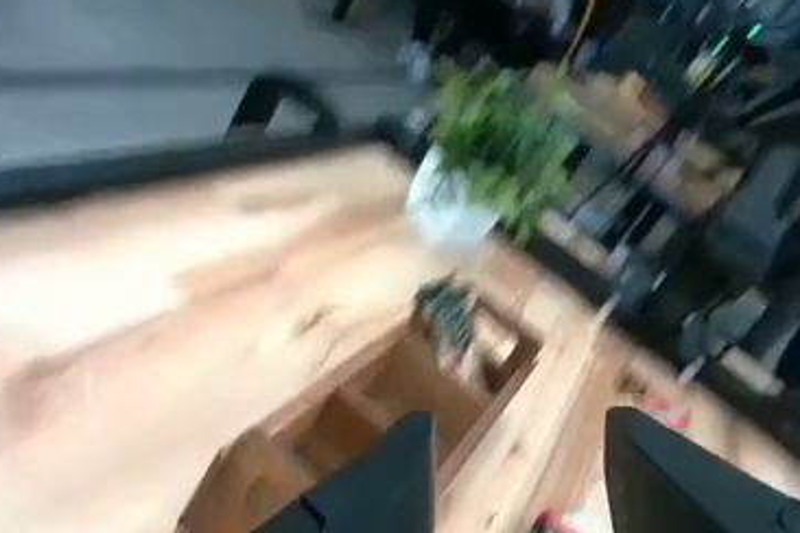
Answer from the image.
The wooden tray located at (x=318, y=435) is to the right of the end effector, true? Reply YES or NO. NO
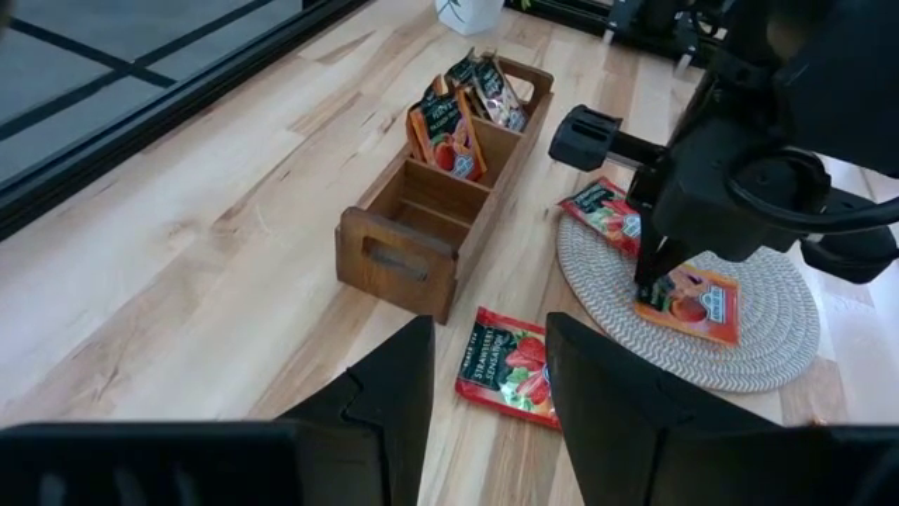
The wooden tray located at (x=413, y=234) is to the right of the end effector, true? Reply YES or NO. NO
